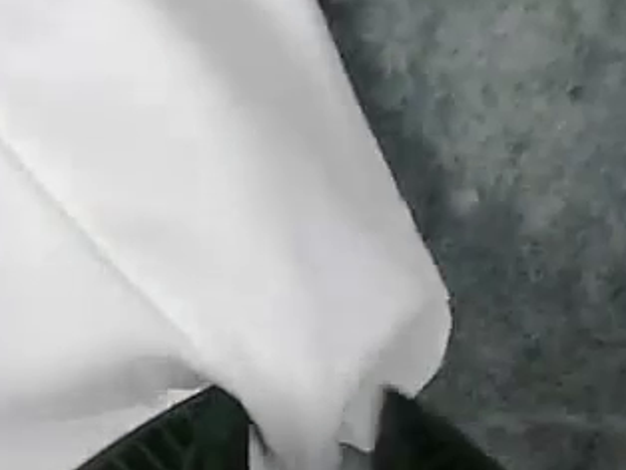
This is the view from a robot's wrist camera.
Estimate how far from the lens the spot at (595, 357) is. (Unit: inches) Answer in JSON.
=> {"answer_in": 7.0}
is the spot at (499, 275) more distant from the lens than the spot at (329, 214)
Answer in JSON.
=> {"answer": true}
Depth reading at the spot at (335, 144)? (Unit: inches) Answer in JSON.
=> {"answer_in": 5.7}
